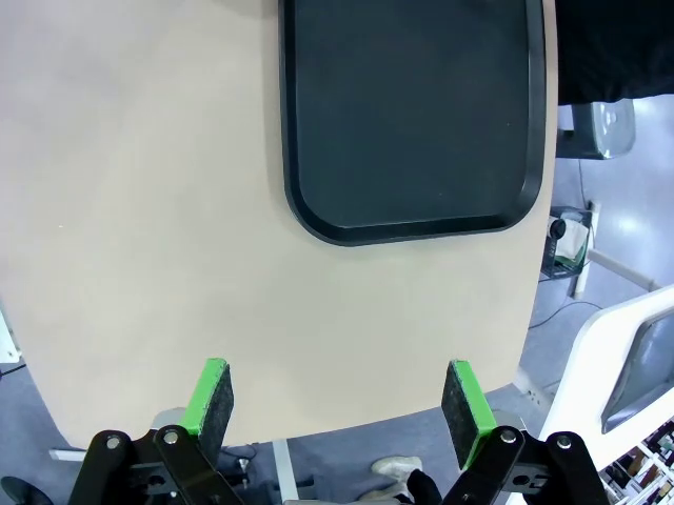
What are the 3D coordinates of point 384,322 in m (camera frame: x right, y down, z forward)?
(0.048, 0.063, 0.386)

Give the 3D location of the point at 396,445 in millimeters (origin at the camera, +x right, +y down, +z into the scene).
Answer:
(292, 922, 1737)

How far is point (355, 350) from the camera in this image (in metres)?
0.389

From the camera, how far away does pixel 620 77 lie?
367mm

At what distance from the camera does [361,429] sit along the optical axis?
5.387 feet

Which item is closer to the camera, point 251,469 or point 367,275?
point 367,275

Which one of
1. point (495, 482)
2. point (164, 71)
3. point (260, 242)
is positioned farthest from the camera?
point (260, 242)

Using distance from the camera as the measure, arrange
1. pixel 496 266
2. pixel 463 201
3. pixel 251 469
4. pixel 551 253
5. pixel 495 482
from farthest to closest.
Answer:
1. pixel 251 469
2. pixel 551 253
3. pixel 496 266
4. pixel 463 201
5. pixel 495 482

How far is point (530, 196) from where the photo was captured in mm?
365

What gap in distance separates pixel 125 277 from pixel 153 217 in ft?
0.206

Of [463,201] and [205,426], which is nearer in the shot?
[205,426]

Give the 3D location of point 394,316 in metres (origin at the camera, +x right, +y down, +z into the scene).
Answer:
(0.058, 0.057, 0.386)

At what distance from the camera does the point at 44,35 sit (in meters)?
0.210

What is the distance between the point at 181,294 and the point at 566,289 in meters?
1.841

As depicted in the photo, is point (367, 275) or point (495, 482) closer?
point (495, 482)

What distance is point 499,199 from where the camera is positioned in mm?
366

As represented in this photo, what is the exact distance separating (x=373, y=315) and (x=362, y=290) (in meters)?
0.031

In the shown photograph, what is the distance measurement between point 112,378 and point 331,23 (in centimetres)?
39.5

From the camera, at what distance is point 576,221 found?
1474mm

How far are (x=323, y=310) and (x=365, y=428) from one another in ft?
4.855

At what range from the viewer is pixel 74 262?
287 millimetres

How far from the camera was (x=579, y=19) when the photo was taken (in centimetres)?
33.7

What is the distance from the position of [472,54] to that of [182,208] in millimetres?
296
